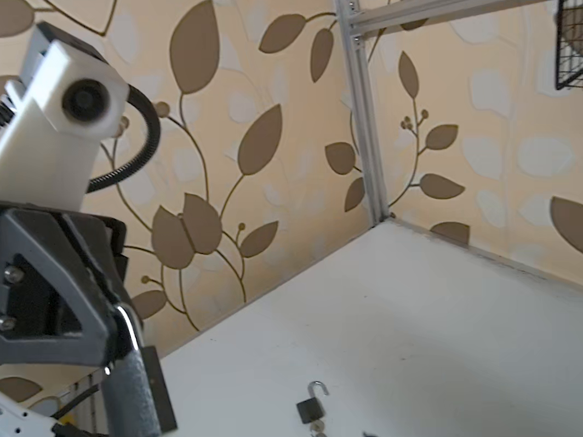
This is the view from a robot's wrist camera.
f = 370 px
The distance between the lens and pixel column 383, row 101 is 85 centimetres.
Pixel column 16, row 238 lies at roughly 15 centimetres from the camera.
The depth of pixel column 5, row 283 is 15 centimetres.
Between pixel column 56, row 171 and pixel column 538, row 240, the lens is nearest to pixel column 56, row 171.
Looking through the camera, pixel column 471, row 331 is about 60 centimetres away.
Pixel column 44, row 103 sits 15 centimetres from the camera.
